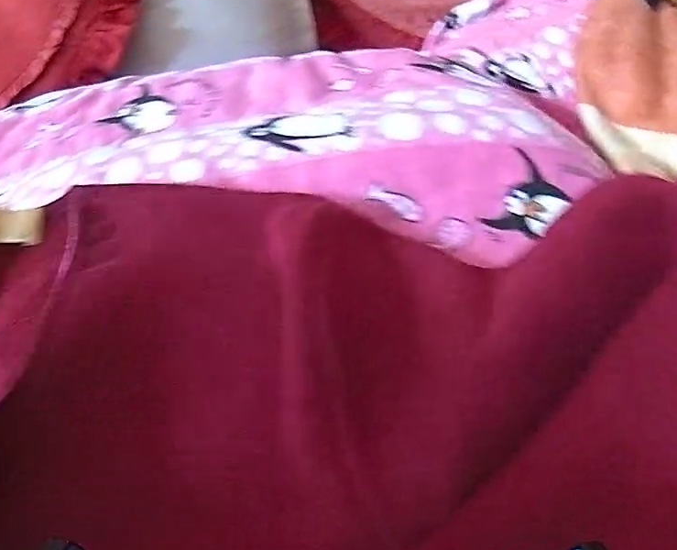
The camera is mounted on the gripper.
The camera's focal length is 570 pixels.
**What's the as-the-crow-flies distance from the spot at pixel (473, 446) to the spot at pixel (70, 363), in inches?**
That's roughly 6 in.

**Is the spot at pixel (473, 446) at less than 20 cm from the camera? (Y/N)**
Y

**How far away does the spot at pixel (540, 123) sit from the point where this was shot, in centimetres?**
Roughly 26 cm from the viewpoint.

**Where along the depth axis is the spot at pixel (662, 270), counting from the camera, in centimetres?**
Close to 15 cm.

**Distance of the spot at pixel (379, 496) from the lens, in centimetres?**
Roughly 15 cm.

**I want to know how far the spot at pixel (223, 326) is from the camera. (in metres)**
Estimated at 0.19 m.

